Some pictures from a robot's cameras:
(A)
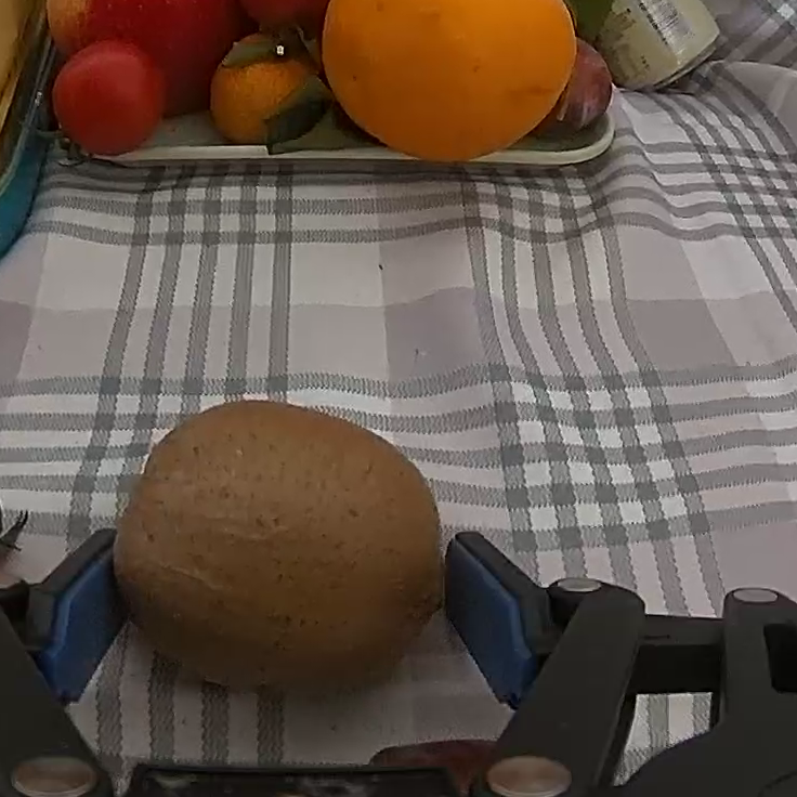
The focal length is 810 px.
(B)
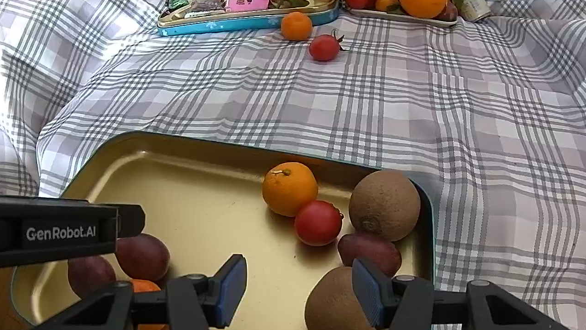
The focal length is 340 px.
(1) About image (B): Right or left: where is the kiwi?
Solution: Right.
